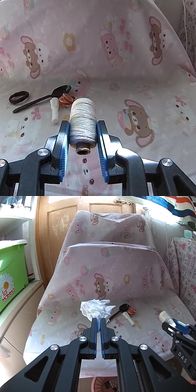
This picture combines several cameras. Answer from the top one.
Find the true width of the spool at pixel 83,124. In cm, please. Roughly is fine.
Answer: 2 cm
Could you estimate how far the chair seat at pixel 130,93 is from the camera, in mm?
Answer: 266 mm
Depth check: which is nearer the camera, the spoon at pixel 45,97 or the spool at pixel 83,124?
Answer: the spool
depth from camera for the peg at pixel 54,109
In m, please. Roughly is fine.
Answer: 0.23 m
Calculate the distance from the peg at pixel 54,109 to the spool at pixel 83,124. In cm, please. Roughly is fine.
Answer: 13 cm
